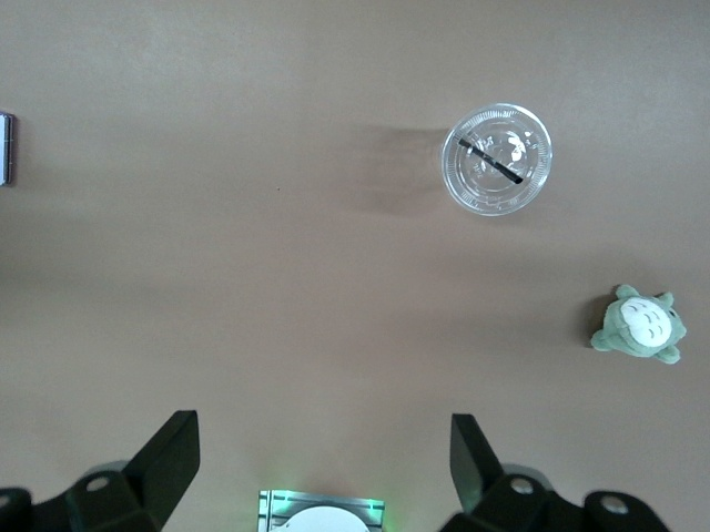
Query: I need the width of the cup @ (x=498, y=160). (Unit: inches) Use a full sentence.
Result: The breadth of the cup @ (x=498, y=160) is about 3.9 inches.
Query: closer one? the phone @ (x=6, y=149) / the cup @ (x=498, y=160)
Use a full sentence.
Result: From the camera's viewpoint, the closer of the phone @ (x=6, y=149) and the cup @ (x=498, y=160) is the cup.
